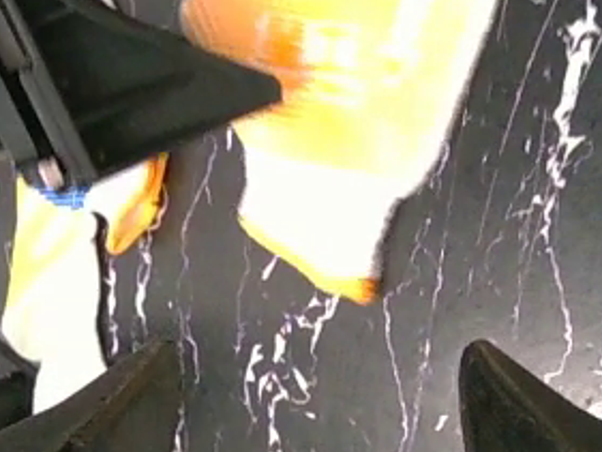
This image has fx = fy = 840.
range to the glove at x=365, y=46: 335 mm
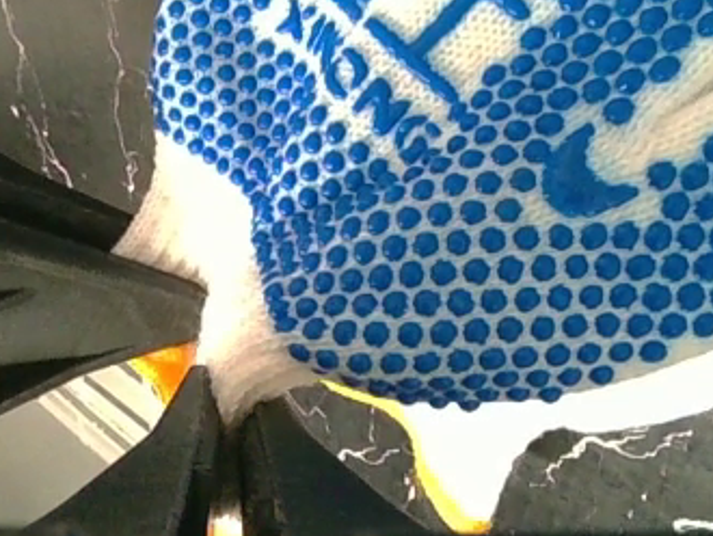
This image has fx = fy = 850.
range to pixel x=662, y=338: 114 mm
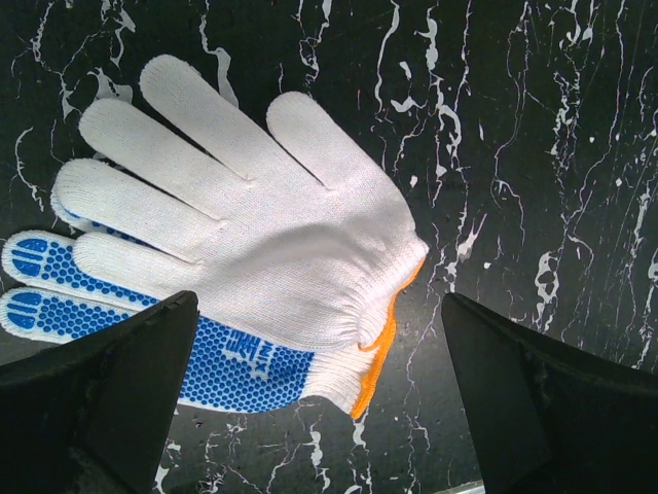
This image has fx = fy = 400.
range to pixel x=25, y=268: 199 mm
